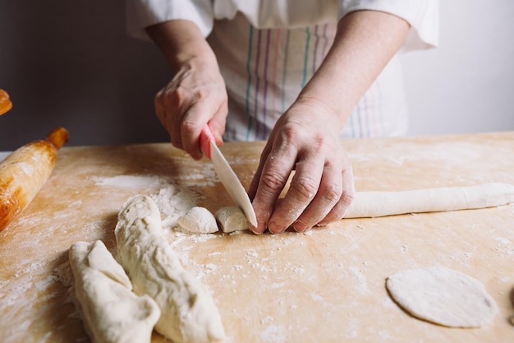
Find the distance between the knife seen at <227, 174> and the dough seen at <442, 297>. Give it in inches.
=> about 10.2 inches
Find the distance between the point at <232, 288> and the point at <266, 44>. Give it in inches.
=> about 18.0 inches
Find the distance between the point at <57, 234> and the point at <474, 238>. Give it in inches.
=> about 17.1 inches
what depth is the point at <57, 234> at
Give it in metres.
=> about 0.629 metres
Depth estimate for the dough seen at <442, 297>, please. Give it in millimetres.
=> about 529 millimetres
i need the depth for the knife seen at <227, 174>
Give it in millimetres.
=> about 658 millimetres
